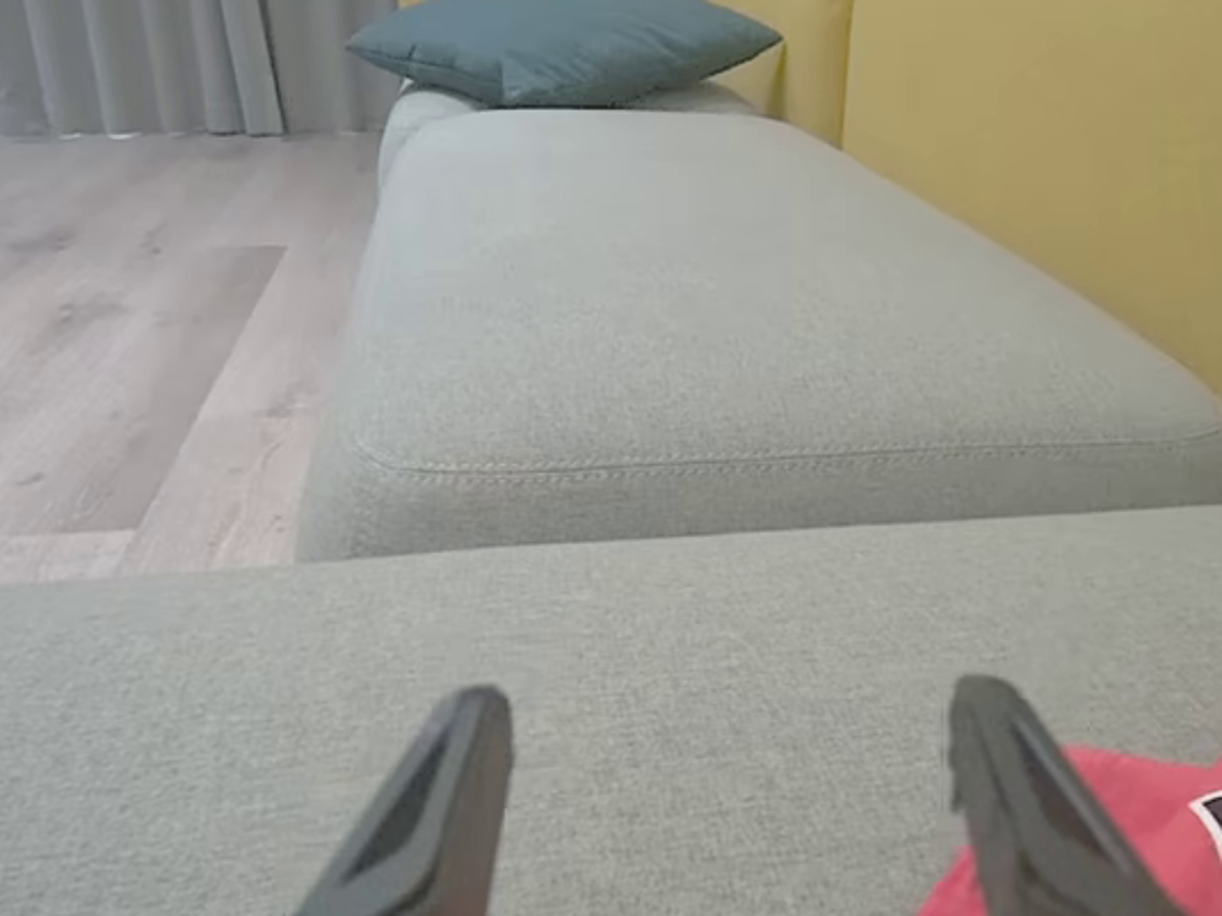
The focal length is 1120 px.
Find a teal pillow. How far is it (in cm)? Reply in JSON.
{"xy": [576, 42], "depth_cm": 150.9}
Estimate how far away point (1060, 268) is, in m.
0.94
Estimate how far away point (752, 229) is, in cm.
88.3
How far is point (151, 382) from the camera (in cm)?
154.1
